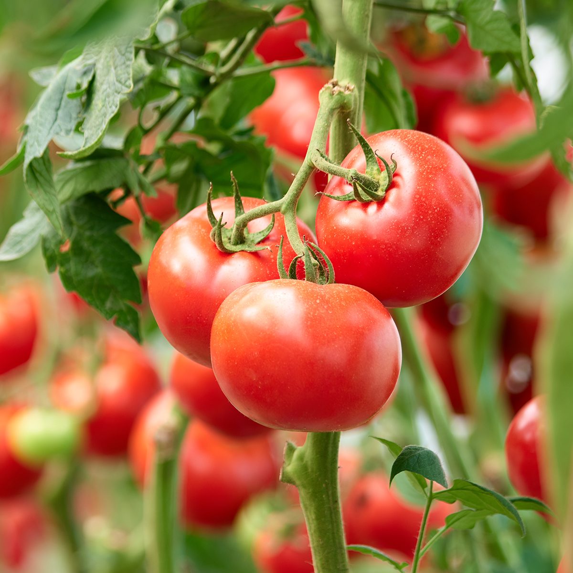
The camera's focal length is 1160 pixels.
How far back from the lens is the red tomato at (x=305, y=355) (cm)?
42.0cm.
how wide the red tomato at (x=305, y=355) is (cm)?
6.9cm.
From this vantage point, how far off is the green leaf at (x=97, y=260) (cm)?
55.2cm.
Is the green leaf at (x=97, y=260) more than 6cm in width?
No.
Distance of the red tomato at (x=305, y=355) relative to the green leaf at (x=97, y=260) (cm)?
16.8cm.
